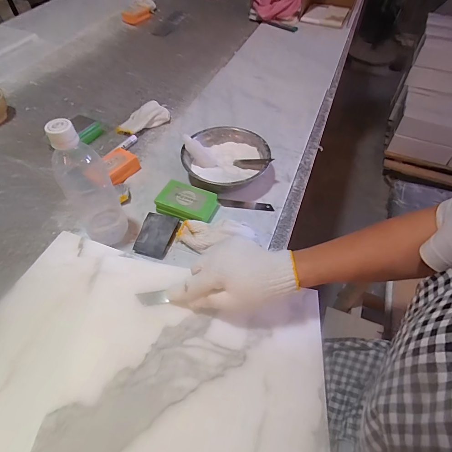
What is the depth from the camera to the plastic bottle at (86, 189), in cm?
42.9
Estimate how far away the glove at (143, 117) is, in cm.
70.1
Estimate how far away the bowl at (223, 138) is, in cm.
59.0
